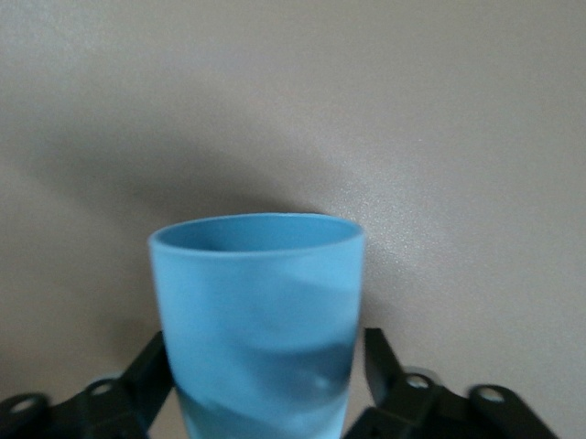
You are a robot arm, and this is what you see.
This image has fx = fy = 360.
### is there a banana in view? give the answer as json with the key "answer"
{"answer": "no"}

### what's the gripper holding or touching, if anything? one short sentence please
it looks like it's holding a light blue cup between its black fingers.

### How far off is point (348, 97) from whoever took this picture, in cm? Format: JSON
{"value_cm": 17.0}

### From point (399, 337), how far is the cup @ (260, 301), in cm? Format: JSON
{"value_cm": 10.0}

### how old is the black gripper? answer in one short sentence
i can't tell how old the gripper is from a photo.

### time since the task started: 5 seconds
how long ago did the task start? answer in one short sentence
the task started 5 seconds ago.

